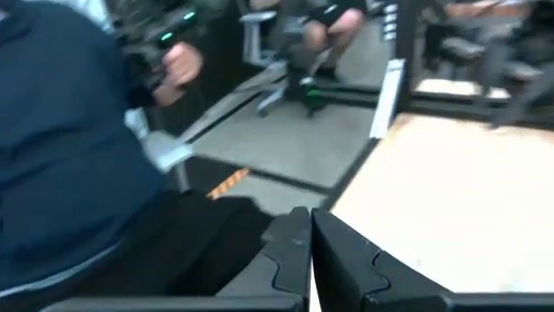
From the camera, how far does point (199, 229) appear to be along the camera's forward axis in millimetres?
697

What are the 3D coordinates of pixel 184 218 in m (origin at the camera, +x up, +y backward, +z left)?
(-0.132, -0.732, 0.195)

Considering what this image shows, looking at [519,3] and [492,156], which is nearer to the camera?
[492,156]

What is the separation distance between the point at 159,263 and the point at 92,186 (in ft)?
0.590

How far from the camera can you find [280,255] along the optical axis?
7.3 cm

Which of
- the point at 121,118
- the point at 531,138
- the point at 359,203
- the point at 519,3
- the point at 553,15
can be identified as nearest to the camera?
the point at 553,15

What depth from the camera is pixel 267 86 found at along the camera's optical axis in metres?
3.303

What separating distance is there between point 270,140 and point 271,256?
2.353 m

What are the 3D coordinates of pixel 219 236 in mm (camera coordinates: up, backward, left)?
(-159, -682, 113)

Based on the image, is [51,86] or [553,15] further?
[51,86]

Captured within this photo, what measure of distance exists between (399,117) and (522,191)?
0.274 meters

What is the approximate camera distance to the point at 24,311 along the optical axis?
1.746 ft

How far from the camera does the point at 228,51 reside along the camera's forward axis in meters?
3.033

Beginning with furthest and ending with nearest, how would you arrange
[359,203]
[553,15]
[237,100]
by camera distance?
[237,100]
[359,203]
[553,15]

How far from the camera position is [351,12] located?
8.054 feet

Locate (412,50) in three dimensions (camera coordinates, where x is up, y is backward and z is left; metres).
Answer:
(0.191, -0.633, -0.246)

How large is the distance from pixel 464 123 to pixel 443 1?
21.5 cm

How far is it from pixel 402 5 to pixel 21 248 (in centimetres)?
74.8

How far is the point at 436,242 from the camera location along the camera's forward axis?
0.405 metres

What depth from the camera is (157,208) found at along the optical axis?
760 mm

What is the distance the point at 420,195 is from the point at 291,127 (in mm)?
2086

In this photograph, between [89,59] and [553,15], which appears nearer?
[553,15]

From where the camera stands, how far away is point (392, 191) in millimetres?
495
